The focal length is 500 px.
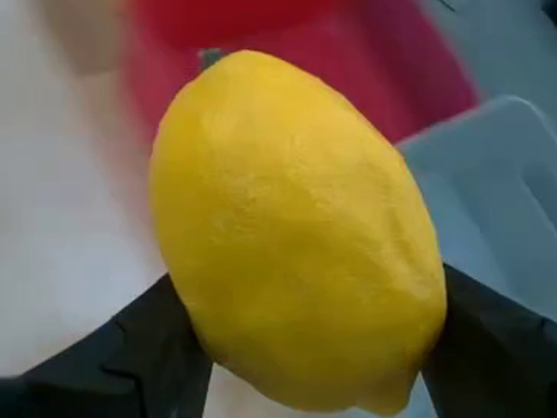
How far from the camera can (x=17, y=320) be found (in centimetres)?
21.2

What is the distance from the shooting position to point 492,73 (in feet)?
6.255

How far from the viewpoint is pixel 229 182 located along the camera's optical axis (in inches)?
2.99

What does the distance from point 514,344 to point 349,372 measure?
0.088 feet

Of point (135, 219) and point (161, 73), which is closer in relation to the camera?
point (161, 73)

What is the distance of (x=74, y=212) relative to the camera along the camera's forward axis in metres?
0.238

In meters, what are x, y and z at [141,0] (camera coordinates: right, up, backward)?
(-0.065, 0.099, -0.231)

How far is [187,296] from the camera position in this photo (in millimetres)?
81

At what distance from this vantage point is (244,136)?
3.01 inches

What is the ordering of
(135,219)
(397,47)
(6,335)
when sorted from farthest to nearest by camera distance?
(397,47) → (135,219) → (6,335)

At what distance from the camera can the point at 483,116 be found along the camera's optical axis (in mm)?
283

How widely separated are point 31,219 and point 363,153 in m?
0.196

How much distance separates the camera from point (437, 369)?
0.302ft

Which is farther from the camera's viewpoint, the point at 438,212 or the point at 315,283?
the point at 438,212

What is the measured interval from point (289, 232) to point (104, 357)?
0.031m

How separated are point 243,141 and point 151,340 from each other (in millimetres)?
32

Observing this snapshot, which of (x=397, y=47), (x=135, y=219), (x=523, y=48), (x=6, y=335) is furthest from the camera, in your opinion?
(x=523, y=48)

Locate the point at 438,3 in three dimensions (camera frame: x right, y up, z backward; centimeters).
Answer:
(61.9, 79.4, -192.1)

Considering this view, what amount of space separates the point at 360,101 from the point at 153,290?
0.288 meters

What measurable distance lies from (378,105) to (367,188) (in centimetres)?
28.6

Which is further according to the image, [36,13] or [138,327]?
[36,13]

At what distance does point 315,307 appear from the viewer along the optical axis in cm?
8.0

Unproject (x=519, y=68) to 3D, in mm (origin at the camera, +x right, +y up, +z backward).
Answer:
(961, 562, -2001)
